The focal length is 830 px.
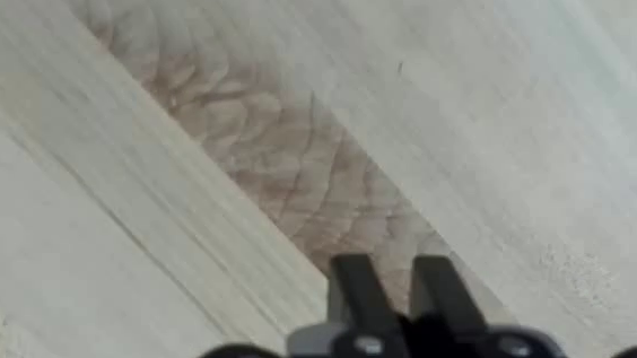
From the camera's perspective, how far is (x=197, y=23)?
0.28 meters

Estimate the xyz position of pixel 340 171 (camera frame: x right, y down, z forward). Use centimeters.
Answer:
(0.7, -0.3, 30.1)

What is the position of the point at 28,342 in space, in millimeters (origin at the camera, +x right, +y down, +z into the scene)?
(-97, 55, 268)

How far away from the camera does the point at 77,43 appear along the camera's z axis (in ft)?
0.88

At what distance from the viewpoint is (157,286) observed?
28.1 centimetres

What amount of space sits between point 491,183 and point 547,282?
4.7cm

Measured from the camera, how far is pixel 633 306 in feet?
1.14

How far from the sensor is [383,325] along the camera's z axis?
0.14 meters

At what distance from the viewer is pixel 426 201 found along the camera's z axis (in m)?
0.31

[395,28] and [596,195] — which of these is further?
[596,195]

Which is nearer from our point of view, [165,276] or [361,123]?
[165,276]

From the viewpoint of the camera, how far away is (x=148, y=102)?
27.7cm

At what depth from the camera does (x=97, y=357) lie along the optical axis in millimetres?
276

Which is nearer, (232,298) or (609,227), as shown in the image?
(232,298)

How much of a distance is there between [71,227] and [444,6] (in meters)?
0.15

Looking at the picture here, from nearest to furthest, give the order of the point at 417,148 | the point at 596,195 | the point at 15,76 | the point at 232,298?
1. the point at 15,76
2. the point at 232,298
3. the point at 417,148
4. the point at 596,195

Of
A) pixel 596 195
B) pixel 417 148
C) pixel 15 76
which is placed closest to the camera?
pixel 15 76

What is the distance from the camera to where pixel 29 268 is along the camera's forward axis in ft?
0.88

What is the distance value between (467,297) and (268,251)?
15.0 cm

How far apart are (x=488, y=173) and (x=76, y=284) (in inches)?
6.21

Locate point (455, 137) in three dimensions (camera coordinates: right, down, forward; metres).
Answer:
(0.050, -0.015, 0.315)

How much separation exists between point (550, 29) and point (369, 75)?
0.07 m

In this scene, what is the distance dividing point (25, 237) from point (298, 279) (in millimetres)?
97
